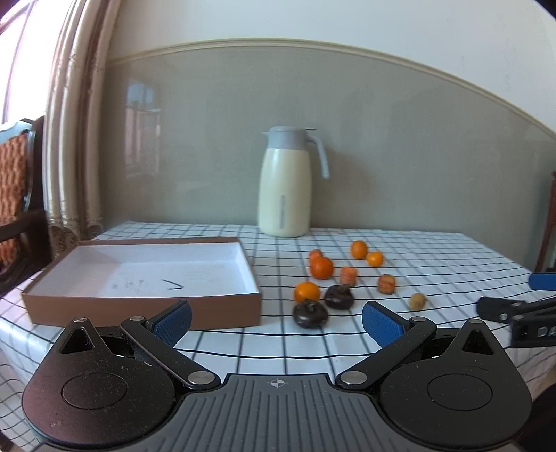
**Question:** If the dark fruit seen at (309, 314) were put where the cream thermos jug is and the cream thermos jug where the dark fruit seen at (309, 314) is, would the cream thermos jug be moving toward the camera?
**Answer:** yes

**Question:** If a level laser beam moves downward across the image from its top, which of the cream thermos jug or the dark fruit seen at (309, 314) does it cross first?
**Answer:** the cream thermos jug

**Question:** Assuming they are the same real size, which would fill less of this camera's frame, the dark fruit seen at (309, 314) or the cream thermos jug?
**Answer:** the cream thermos jug

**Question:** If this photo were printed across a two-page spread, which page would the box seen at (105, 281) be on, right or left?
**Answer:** left

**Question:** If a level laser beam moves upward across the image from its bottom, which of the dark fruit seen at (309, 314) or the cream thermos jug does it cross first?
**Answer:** the dark fruit

